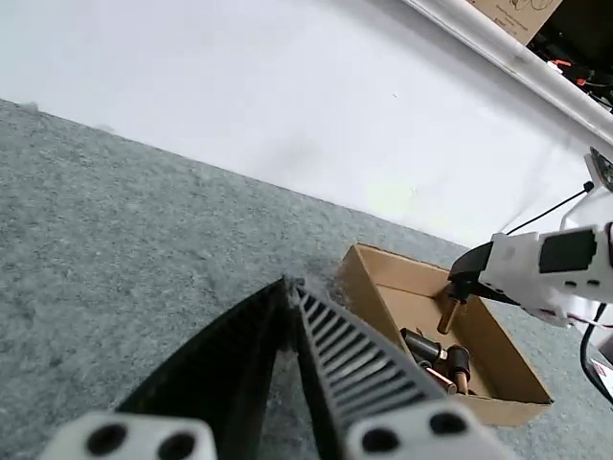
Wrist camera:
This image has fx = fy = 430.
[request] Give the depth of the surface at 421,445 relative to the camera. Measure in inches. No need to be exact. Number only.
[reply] 3
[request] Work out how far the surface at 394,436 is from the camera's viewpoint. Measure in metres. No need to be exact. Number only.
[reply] 0.08
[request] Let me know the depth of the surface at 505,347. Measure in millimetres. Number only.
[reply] 401
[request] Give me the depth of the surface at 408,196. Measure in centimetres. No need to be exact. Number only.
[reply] 60
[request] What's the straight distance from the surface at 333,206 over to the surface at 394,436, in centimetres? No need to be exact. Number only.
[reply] 48
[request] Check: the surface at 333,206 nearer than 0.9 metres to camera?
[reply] Yes
